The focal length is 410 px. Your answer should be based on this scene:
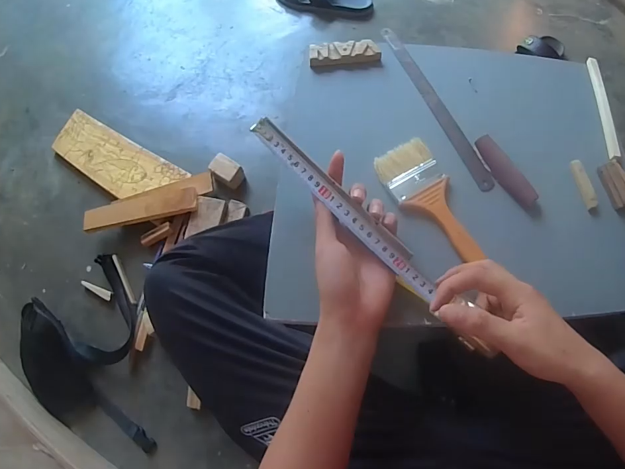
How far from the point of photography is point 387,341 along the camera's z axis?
0.588 metres

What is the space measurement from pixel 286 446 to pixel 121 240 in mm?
508

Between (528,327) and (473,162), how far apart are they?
0.231m

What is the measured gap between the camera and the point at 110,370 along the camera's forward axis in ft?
2.095

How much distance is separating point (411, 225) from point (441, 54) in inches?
11.16

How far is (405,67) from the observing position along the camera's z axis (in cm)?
51.7

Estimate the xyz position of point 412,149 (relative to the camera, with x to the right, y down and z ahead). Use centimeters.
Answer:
(11.5, -9.8, 45.6)

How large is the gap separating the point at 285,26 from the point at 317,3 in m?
0.097

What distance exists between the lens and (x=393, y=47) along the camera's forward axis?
531 mm

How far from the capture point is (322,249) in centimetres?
37.5

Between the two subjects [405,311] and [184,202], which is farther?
[184,202]

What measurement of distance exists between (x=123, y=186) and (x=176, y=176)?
0.114 m

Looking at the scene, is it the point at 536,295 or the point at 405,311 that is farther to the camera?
the point at 405,311

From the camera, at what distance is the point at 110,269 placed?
0.683 m

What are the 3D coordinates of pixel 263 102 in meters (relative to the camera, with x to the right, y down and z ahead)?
(-0.108, -0.264, 0.802)

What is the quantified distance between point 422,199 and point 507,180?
0.350ft

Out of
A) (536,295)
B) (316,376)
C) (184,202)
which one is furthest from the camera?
(184,202)

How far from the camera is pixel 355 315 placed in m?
0.362

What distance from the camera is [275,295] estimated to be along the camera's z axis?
0.419 metres

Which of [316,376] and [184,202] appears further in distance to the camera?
[184,202]

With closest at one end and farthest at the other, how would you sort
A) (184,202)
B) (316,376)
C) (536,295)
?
(536,295)
(316,376)
(184,202)

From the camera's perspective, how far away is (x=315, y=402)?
0.355m

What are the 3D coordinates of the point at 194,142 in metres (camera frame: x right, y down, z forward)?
(-0.241, -0.174, 0.779)
